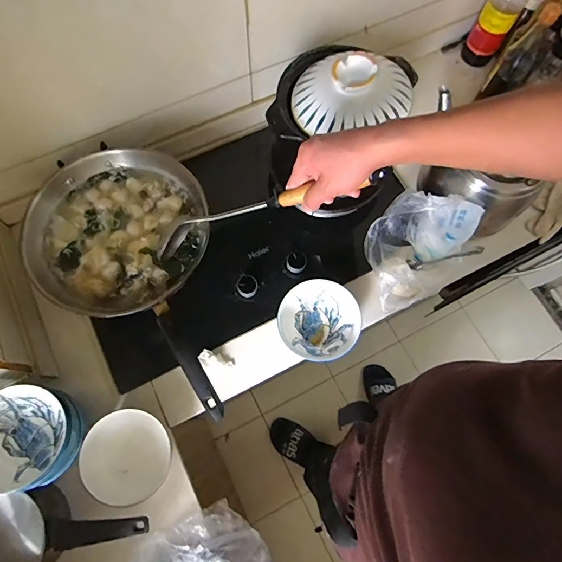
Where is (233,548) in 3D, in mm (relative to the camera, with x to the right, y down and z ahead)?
(-82, 461, 641)

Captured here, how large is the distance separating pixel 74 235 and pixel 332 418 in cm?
116.5

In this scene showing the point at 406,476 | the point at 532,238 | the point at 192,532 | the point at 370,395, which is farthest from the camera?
the point at 370,395

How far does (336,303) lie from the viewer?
75.2 centimetres

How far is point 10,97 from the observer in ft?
2.189

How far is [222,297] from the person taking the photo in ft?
2.517

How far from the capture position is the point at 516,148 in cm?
37.3

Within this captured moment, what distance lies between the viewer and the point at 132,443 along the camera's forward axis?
645 millimetres

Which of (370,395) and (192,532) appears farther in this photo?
(370,395)

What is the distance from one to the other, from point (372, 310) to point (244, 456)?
0.939 m

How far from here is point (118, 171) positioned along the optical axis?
73.1cm

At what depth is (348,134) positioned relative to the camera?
42.9cm

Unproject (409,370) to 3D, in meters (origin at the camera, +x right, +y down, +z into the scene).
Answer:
(0.534, 0.371, 1.568)

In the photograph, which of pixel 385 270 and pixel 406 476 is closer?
pixel 406 476

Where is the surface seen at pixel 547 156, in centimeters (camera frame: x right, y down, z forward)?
(25.3, -11.8, 36.7)

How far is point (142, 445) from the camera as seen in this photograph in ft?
2.136

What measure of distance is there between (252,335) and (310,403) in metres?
0.844

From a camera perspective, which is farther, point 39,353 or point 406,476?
point 39,353

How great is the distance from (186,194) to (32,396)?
0.438 meters

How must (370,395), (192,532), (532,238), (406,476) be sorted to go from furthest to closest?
(370,395) > (532,238) > (192,532) > (406,476)

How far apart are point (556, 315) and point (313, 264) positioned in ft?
4.702

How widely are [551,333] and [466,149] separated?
1.670 m

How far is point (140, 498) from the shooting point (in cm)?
62.2
